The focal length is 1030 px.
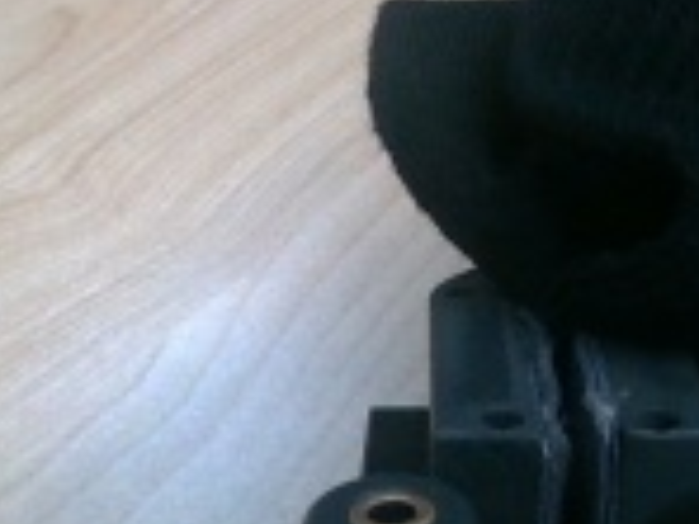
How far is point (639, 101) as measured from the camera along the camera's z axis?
0.089 metres

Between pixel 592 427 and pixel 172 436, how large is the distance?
13.2 cm

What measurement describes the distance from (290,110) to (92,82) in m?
0.050

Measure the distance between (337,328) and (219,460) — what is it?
0.042 m

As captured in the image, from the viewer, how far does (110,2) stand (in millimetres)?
292

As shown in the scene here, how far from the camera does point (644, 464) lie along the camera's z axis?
78 mm

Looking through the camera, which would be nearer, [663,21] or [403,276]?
[663,21]

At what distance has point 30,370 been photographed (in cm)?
20.7

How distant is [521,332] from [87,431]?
0.121 meters

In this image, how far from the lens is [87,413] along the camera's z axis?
202 mm

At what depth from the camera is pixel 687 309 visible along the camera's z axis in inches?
3.52

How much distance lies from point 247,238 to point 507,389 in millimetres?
155

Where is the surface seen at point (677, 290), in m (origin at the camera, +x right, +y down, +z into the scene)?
(0.029, 0.002, 0.089)

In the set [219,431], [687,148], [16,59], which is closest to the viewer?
[687,148]

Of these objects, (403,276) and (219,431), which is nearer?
(219,431)

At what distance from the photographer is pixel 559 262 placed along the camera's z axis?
0.322 feet

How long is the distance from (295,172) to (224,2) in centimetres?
7.1

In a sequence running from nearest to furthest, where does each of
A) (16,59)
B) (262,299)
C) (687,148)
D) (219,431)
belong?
(687,148) → (219,431) → (262,299) → (16,59)

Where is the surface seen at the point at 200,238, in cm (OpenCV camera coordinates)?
(-3.3, -0.5, 23.7)

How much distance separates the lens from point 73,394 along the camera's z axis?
0.205 metres

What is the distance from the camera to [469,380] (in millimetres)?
90

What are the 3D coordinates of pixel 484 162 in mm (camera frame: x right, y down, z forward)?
(14, -10, 103)
